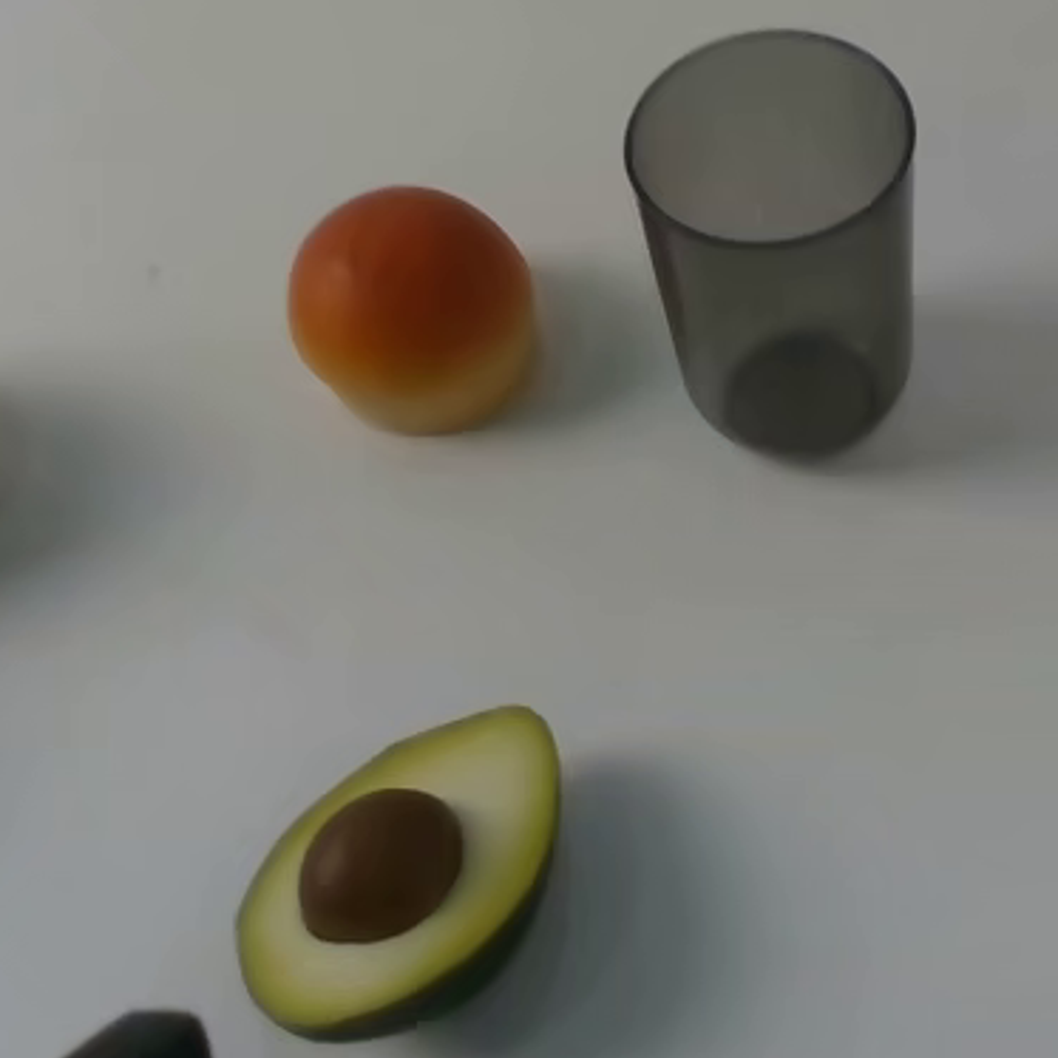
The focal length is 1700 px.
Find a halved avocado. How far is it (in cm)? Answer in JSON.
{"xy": [401, 875], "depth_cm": 37.3}
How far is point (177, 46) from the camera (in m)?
0.569
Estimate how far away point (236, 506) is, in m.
0.477
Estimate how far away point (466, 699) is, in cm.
44.3
